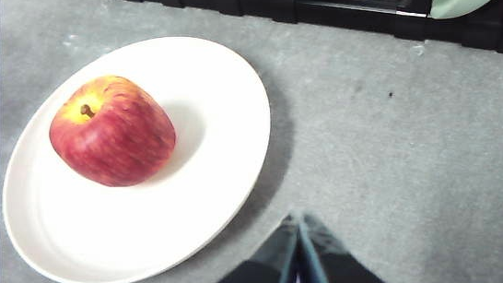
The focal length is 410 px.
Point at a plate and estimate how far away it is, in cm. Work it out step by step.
Location: (87, 234)
Opposite edges: (32, 267), (241, 57)
Span in the image = sqrt((241 - 32)^2 + (267 - 57)^2) = 296 px
Actual span ≈ 20.0 cm
Distance from the camera = focal length * actual span / span in the image = 410 * 20.0 / 296 = 27.7 cm
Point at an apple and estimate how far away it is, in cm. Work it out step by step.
Location: (111, 133)
Opposite edges: (72, 96), (155, 172)
Span in the image = sqrt((155 - 72)^2 + (172 - 96)^2) = 113 px
Actual span ≈ 7.3 cm
Distance from the camera = focal length * actual span / span in the image = 410 * 7.3 / 113 = 26.5 cm
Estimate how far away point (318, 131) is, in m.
0.306
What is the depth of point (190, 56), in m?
0.339
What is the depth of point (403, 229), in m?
0.257
